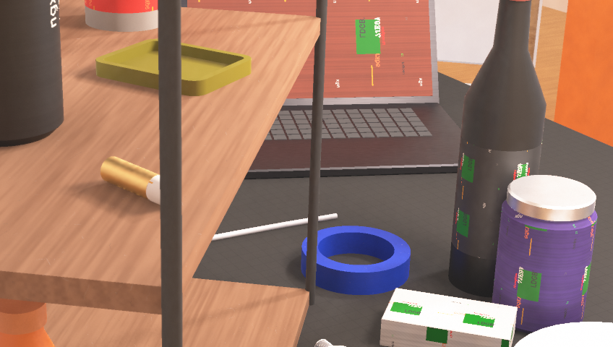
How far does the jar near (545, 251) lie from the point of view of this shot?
1.020 meters
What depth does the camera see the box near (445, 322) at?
1.016 meters
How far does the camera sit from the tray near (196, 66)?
0.835 meters
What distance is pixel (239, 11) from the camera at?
1.003 meters
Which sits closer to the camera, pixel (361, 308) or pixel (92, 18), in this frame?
Pixel (92, 18)
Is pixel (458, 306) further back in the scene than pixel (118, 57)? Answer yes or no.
Yes
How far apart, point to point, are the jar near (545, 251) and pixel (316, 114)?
0.232 meters
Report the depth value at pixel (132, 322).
1.023 meters
